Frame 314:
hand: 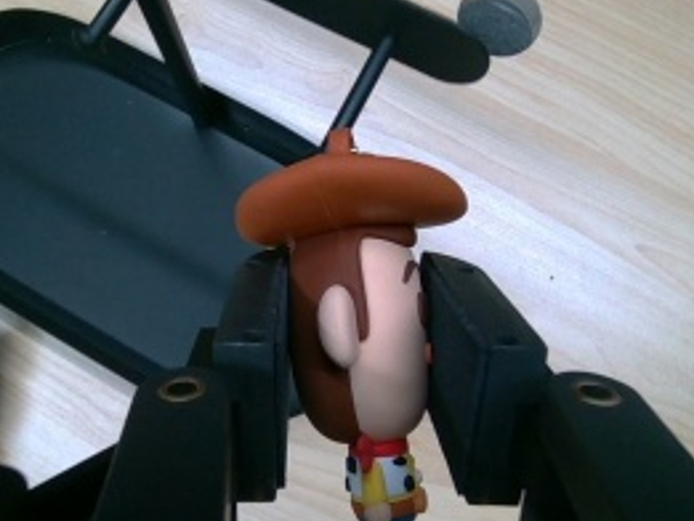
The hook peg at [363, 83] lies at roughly 146 mm from the camera.
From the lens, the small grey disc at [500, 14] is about 353 mm away.
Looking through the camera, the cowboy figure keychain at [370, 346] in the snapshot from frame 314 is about 87 mm away.
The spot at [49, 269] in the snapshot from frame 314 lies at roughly 314 mm from the camera.
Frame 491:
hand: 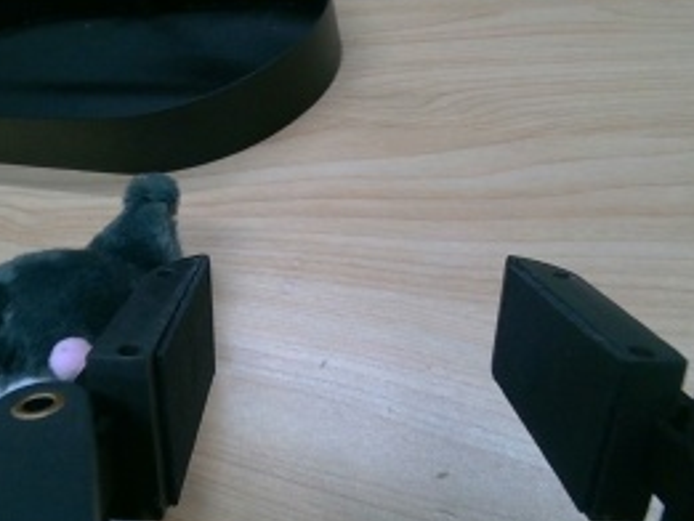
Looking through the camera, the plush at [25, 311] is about 138 mm away.
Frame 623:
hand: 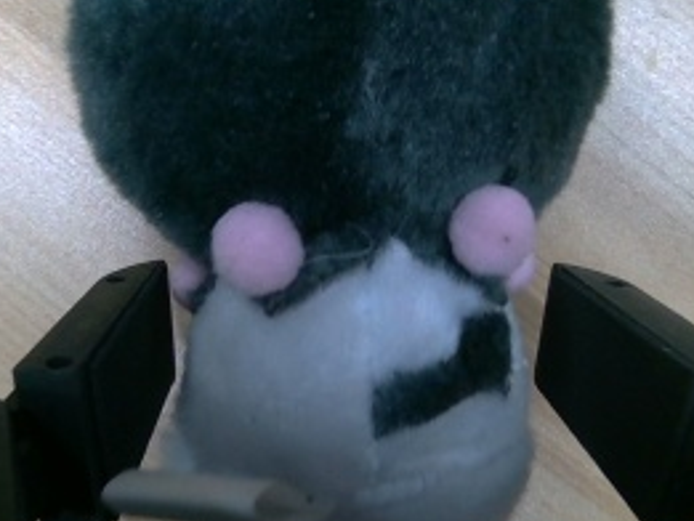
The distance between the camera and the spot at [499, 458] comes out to 69 mm.
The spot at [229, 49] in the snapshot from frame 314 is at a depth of 340 mm.
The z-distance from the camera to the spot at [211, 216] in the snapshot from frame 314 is 324 mm.
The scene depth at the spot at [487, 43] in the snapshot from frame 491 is 271 mm.
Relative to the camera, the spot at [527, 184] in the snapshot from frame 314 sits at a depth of 338 mm.
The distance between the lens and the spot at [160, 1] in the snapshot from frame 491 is 355 mm.
